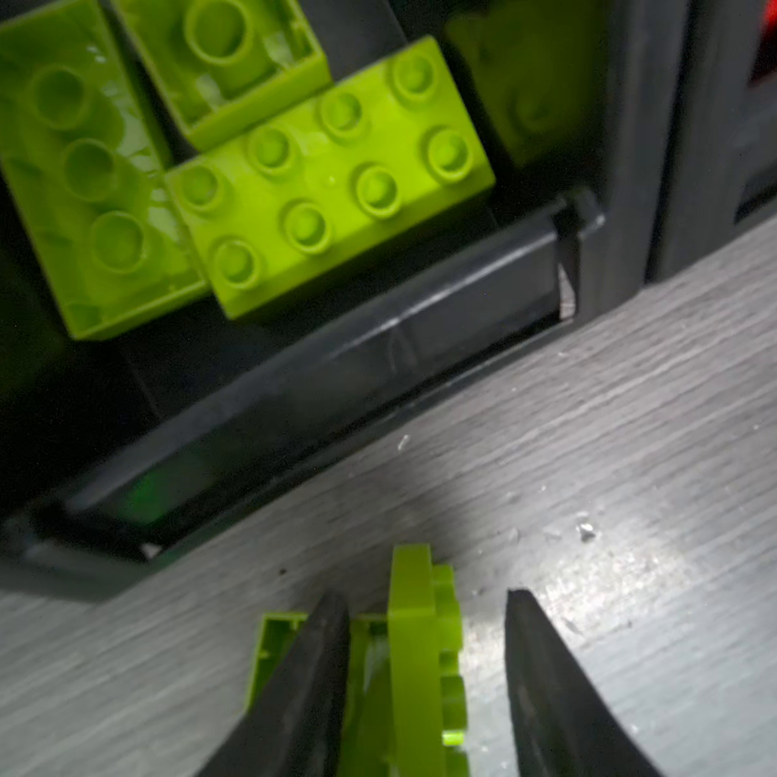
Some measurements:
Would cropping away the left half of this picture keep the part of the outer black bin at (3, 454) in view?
No.
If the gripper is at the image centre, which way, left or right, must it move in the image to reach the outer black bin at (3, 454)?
Left.
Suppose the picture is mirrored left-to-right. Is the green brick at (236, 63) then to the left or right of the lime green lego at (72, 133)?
Left.
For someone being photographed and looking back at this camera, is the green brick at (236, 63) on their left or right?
Right.
